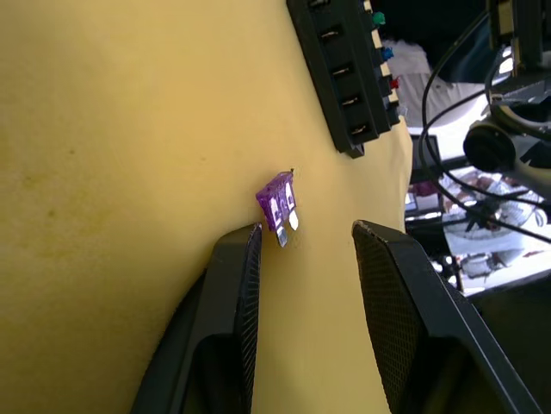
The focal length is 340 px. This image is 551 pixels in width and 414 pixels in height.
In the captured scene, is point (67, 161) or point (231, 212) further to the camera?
point (231, 212)

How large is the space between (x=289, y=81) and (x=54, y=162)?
0.370 feet

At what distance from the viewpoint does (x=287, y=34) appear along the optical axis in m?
0.161

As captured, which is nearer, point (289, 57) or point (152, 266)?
point (152, 266)

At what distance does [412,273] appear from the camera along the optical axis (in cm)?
6.6

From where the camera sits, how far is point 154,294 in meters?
0.069

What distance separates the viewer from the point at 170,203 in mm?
76

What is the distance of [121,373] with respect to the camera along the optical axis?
0.061 metres

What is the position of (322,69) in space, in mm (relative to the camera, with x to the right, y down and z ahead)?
(23, -66, 168)

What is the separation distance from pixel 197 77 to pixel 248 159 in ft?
0.090

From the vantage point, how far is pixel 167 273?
0.072 meters

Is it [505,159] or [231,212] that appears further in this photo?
[505,159]

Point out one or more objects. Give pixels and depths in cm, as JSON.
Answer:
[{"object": "loose purple fuse", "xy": [279, 200], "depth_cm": 10.7}]

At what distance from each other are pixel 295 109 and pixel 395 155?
0.192 meters

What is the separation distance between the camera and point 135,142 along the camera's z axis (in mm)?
72

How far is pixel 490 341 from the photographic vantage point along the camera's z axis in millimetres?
57

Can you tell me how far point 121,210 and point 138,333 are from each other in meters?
0.024

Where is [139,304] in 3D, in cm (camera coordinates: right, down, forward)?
(-2.6, 2.0, 6.6)
